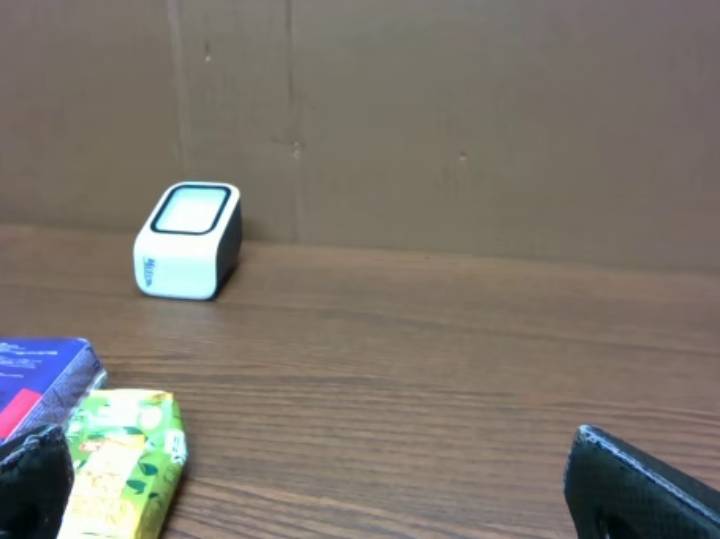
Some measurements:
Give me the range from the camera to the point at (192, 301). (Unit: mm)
514mm

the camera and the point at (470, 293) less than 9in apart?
no

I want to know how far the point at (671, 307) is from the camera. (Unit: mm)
528mm

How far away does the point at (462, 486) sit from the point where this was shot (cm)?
31.9cm

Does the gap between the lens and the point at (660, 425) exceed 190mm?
yes

